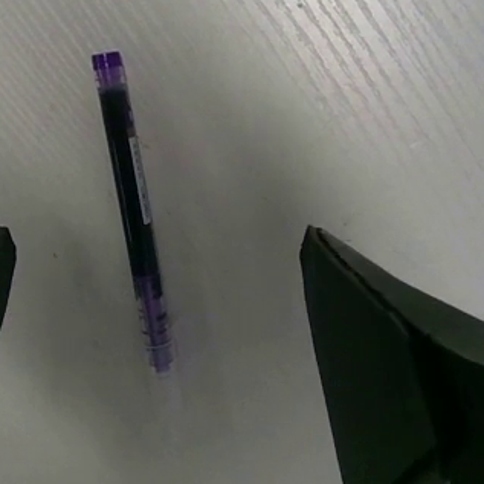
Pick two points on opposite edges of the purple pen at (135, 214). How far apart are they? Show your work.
True size ≈ 11.4 cm
Edges: (106, 52), (165, 372)
Apparent size = √((165 − 106)² + (372 − 52)²) = 325 px
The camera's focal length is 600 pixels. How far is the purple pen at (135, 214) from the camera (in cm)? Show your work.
Depth = focal length × true size / apparent size = 600 × 11.4 / 325 = 21.0 cm
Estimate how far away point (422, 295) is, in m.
0.101
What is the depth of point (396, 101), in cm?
19.2
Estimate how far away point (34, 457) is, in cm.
23.6
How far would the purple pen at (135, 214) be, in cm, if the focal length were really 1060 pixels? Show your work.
Depth = focal length × true size / apparent size = 1060 × 11.4 / 325 = 37.2 cm
